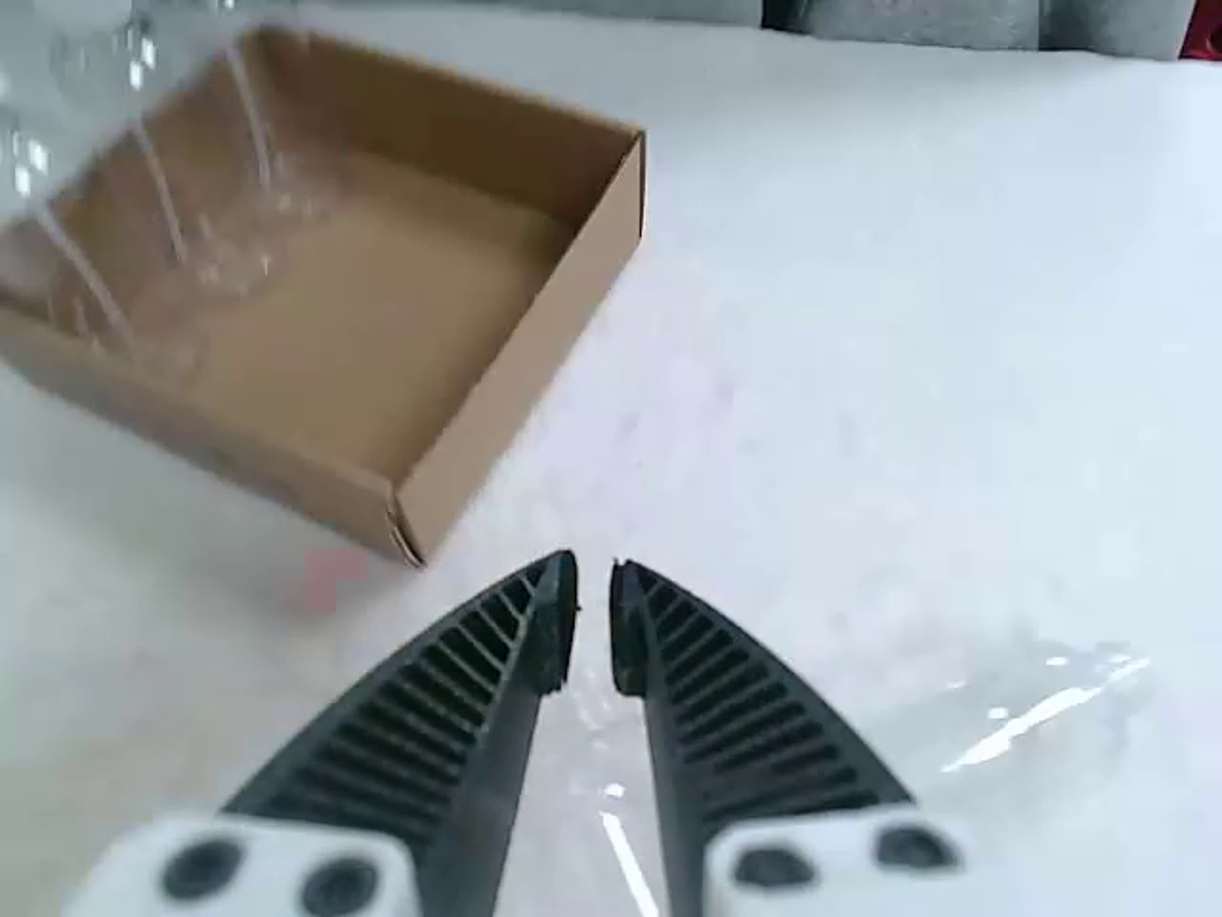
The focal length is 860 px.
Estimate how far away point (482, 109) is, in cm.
34.4
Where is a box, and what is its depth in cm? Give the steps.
Position in the image: (401, 285)
Endpoints: (204, 467), (403, 60)
Apparent size = sqrt((403 - 204)^2 + (467 - 60)^2) = 453 px
Physical size ≈ 17.5 cm
Depth = focal length * physical size / apparent size = 860 * 17.5 / 453 = 33.2 cm
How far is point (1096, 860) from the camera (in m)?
0.242
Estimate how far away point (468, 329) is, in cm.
35.2
